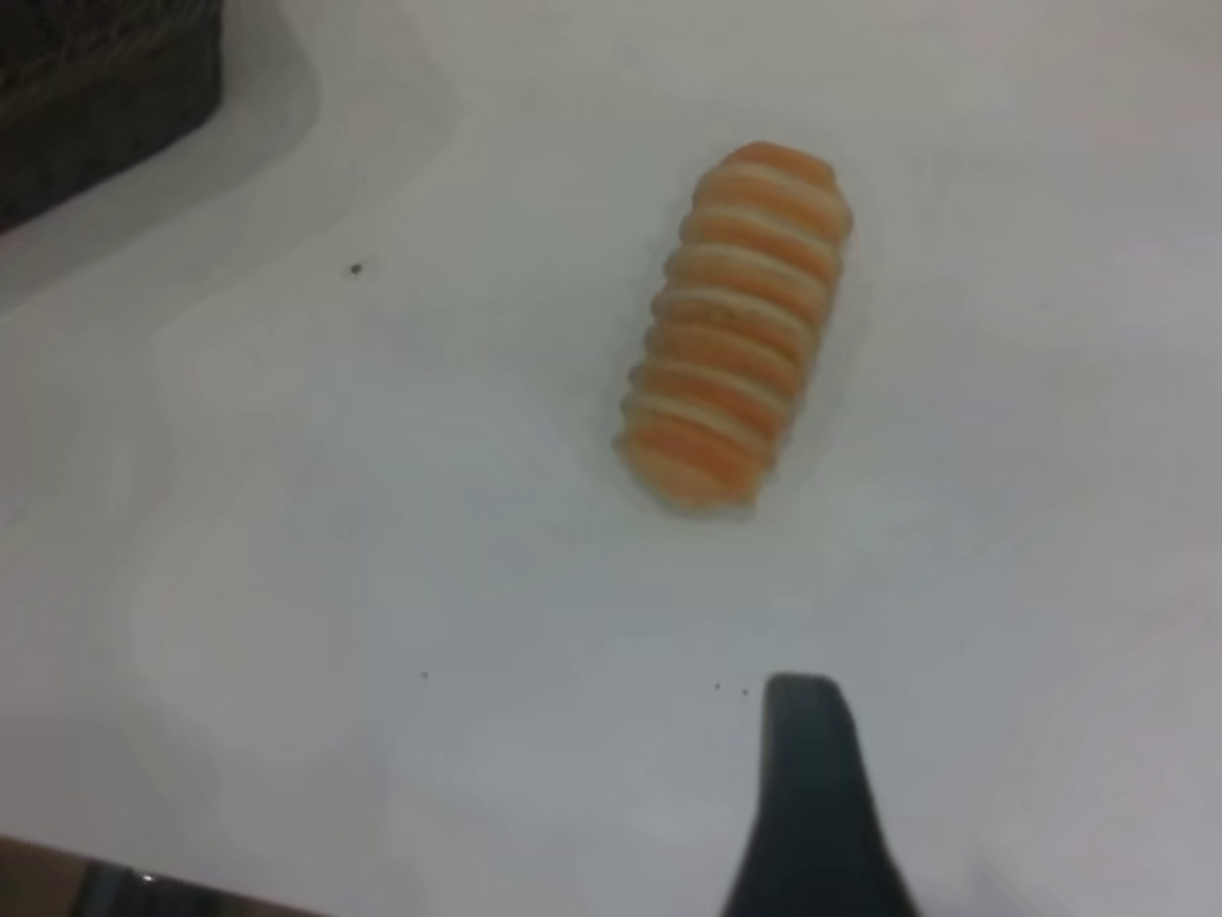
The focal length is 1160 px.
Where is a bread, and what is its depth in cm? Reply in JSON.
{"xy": [736, 354], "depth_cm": 41.2}
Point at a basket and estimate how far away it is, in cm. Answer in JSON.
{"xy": [105, 86], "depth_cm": 46.5}
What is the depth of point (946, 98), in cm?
48.8
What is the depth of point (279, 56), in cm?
52.7
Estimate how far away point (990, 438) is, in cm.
43.6
